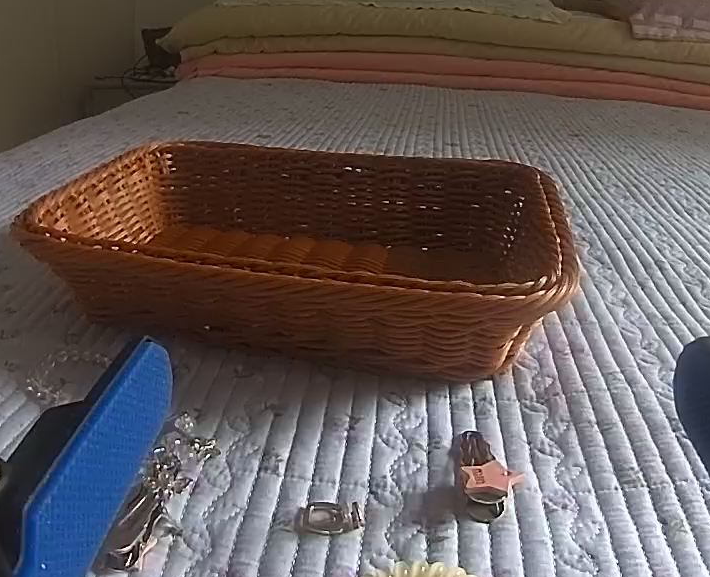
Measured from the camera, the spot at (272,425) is 0.260 metres away.
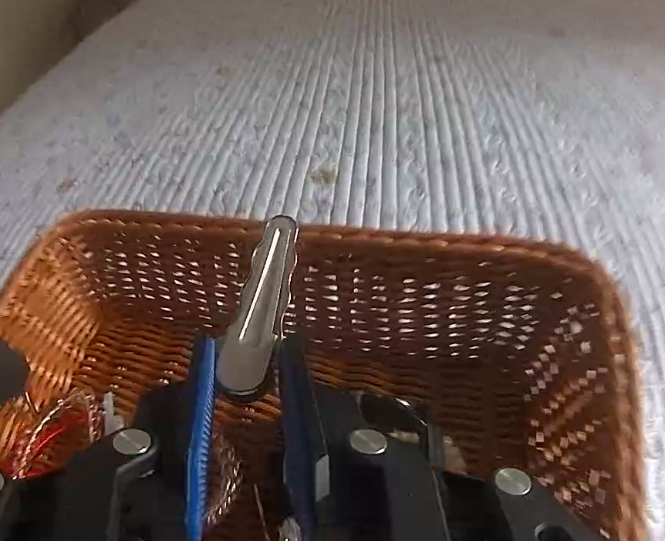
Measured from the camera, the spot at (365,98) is 0.417 metres away.
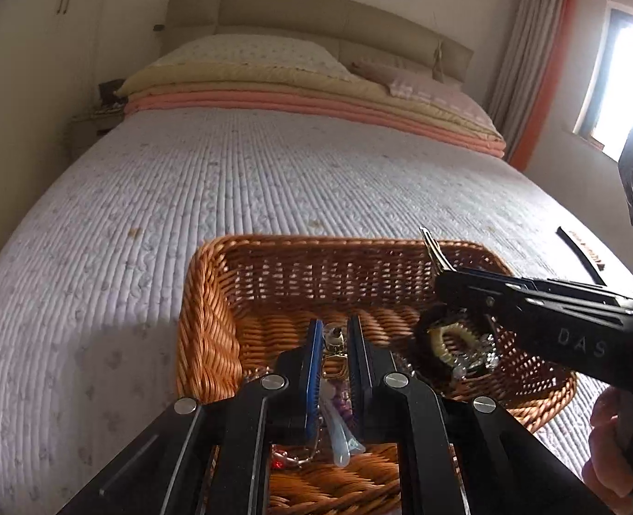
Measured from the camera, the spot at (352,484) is 0.100 metres away.
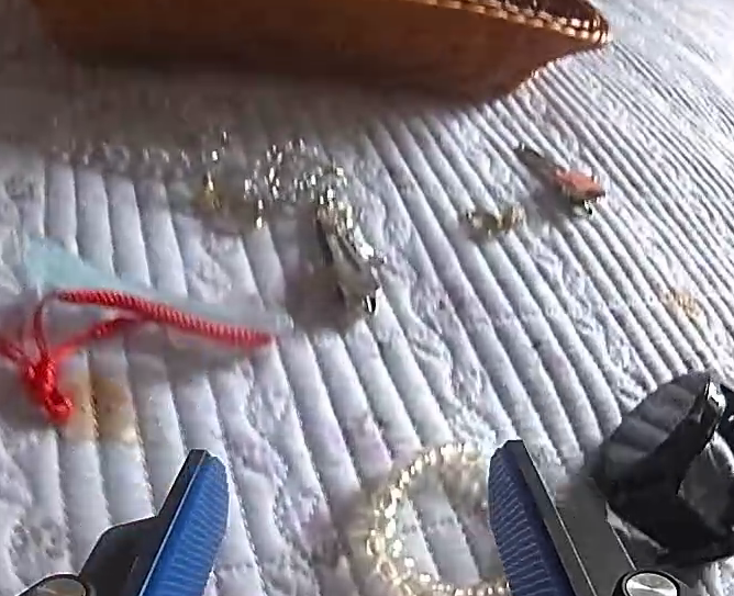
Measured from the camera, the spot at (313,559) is 0.157 metres away.
